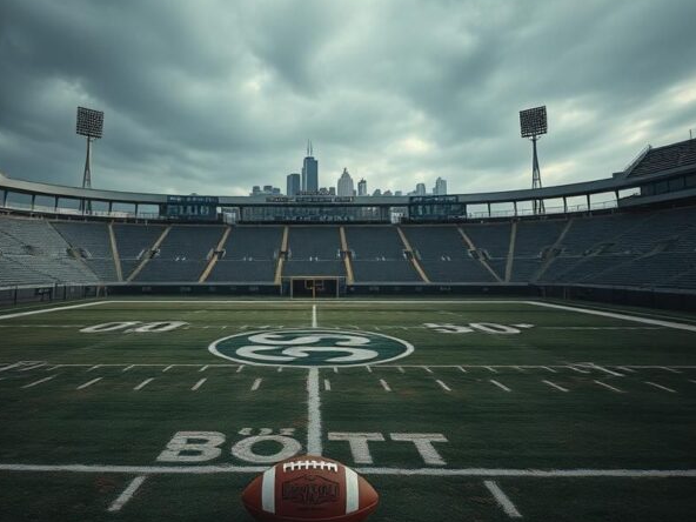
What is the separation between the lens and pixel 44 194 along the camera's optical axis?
46.6 meters

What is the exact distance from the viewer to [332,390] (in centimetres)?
1102

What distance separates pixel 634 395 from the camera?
444 inches

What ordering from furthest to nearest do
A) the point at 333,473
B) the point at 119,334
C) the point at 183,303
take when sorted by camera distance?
1. the point at 183,303
2. the point at 119,334
3. the point at 333,473

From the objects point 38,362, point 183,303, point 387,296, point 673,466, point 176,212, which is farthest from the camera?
point 176,212

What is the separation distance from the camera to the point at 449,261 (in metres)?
51.5

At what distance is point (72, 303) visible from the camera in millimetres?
33139

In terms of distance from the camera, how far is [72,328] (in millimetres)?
20126

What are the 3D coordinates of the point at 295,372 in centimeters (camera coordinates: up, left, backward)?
(-375, 182, -1282)

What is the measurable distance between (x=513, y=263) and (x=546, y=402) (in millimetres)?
42987

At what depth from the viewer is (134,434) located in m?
7.70

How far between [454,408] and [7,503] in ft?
29.5

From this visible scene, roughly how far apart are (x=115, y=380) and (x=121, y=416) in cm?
326

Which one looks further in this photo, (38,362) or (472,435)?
(38,362)

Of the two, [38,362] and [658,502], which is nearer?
[658,502]

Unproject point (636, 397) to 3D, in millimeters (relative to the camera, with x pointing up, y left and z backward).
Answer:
(-3641, -7621, -11071)

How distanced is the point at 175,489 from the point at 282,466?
2.25 m

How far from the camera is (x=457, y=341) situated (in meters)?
18.7

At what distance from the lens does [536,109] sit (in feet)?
204

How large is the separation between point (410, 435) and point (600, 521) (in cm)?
334

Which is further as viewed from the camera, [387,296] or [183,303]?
[387,296]

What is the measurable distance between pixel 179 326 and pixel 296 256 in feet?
99.0

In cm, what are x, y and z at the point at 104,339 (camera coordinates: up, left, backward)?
(-379, 1187, -1744)
